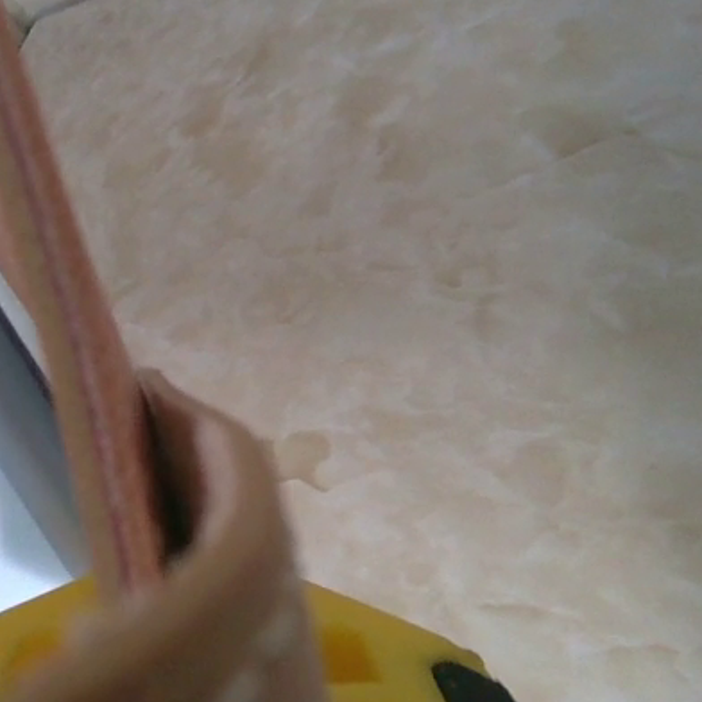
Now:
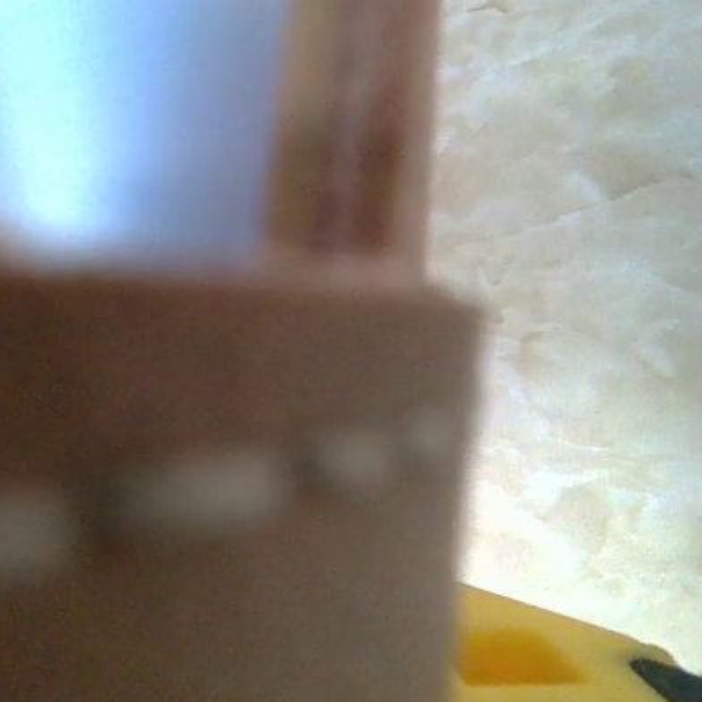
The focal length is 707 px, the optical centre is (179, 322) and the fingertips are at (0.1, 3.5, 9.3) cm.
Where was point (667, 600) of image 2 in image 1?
[621, 547]
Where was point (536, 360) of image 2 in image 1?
[492, 322]
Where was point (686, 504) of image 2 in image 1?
[639, 453]
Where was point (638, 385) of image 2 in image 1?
[590, 340]
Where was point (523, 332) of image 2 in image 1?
[479, 295]
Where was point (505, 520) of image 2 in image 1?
[468, 478]
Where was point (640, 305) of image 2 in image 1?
[589, 261]
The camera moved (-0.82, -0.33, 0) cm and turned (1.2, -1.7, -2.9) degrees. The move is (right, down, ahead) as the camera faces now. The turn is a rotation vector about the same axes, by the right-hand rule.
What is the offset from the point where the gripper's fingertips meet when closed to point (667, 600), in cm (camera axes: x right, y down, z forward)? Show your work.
In image 1: (621, 547)
Lens distortion: small
With the camera's turn undone = (621, 547) rotated by (-1.2, 1.7, 2.9) degrees = (641, 591)
Disparity in x = 641 - 667 = -26 px
Pixels from centre = 641 - 179 = 462 px
Depth = (focal length · move right - pixels from centre · move ahead) / disparity = (707 · (-0.82) - 462 · 0) / (-26) = (-579.74 - 0) / (-26) = -579.74 / (-26) = 22.3 cm
Right of the camera ≈ 15.6 cm
Down from the camera ≈ 8.9 cm
From the fingertips = (right, down, depth) - fingertips = (15.6, 8.9, 22.3) - (0.1, 3.5, 9.3) = (15.5, 5.4, 13.0) cm
Between the fingers? no
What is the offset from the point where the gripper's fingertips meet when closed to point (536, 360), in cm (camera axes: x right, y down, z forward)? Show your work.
In image 1: (492, 322)
Lens distortion: small
With the camera's turn undone = (492, 322) rotated by (-1.2, 1.7, 2.9) degrees = (517, 354)
Disparity in x = 517 - 536 = -19 px
Pixels from centre = 517 - 179 = 338 px
Depth = (focal length · move right - pixels from centre · move ahead) / disparity = (707 · (-0.82) - 338 · 0) / (-19) = (-579.74 - 0) / (-19) = -579.74 / (-19) = 30.5 cm
Right of the camera = (x - centre x) · depth / focal length = (536 - 179) · 30.5 / 707 = 15.4 cm
Down from the camera = (y - centre y) · depth / focal length = (360 - 322) · 30.5 / 707 = 1.6 cm
From the fingertips = (right, down, depth) - fingertips = (15.4, 1.6, 30.5) - (0.1, 3.5, 9.3) = (15.3, -1.9, 21.2) cm
Between the fingers? no
